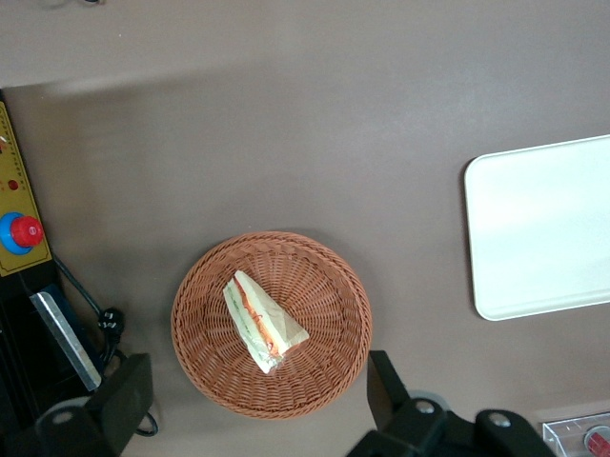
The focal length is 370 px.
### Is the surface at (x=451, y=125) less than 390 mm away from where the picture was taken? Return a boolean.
False

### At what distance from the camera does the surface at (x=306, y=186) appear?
560 mm

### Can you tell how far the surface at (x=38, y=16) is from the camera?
516 mm

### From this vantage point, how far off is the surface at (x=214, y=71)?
530 mm

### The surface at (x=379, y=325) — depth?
602 mm

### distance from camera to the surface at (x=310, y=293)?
569 mm

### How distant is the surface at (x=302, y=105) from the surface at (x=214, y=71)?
134 mm

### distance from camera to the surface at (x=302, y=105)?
540 mm

